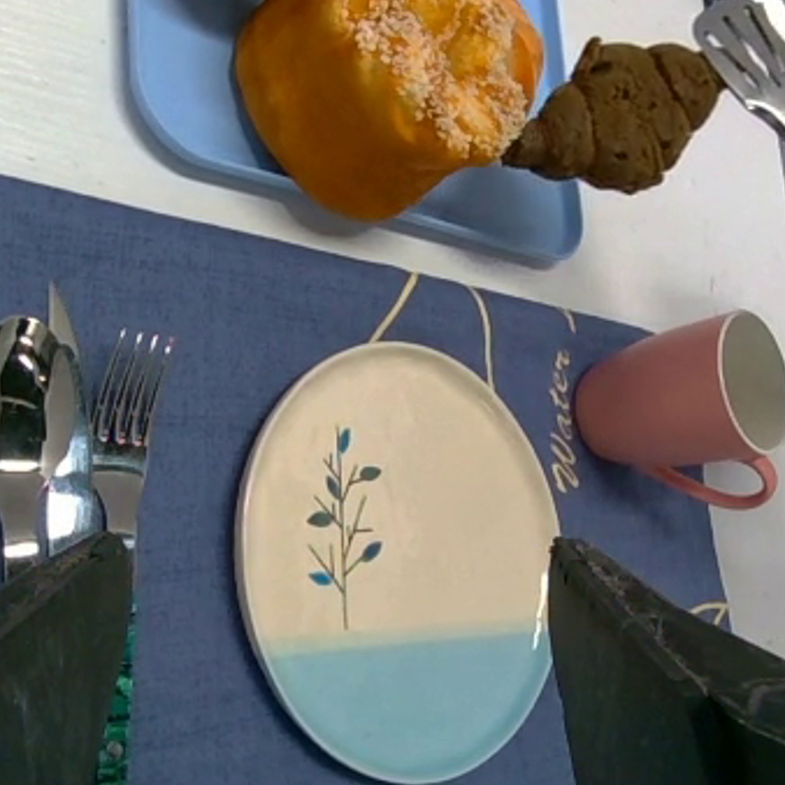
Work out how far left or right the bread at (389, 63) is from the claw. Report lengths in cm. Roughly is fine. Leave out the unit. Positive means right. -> 1
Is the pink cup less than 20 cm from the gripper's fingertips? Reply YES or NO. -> NO
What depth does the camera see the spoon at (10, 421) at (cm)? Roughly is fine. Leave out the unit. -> 31
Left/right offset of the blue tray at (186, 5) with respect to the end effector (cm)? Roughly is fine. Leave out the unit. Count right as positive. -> -8
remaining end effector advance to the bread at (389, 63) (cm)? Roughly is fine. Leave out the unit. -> 27
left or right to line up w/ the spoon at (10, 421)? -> left
